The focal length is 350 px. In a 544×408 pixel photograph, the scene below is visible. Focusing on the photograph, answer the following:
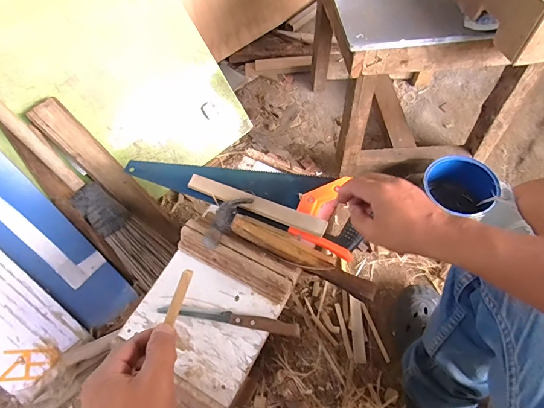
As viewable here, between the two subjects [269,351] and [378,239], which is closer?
[378,239]

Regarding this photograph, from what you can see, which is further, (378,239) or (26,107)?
(26,107)

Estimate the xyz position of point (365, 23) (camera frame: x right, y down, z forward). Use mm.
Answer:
(158, -305, 592)

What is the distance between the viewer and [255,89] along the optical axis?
1069 mm

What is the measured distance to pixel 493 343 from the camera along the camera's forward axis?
0.42 metres

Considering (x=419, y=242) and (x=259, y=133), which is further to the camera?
(x=259, y=133)

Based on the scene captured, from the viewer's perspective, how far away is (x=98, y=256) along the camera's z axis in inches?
29.82

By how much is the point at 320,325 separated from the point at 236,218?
0.37 metres

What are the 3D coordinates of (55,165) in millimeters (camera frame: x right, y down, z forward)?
(-408, -74, 660)

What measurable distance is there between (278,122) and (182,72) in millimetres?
311

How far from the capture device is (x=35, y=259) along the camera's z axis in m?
0.71

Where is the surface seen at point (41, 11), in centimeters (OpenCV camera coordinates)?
(-42.9, -36.0, 65.2)

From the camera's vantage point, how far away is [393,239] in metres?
0.38

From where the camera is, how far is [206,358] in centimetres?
45.3

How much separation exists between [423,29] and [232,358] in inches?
22.96

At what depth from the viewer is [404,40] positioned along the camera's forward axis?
0.56 meters

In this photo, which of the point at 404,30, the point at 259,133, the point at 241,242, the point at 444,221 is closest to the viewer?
the point at 444,221

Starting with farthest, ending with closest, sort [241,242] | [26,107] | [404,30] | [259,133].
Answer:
[259,133], [26,107], [404,30], [241,242]

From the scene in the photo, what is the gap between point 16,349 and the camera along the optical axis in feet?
2.31

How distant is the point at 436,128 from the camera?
3.132ft

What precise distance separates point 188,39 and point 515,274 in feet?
2.49

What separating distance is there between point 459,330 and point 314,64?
771mm

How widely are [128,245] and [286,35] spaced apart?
33.56 inches
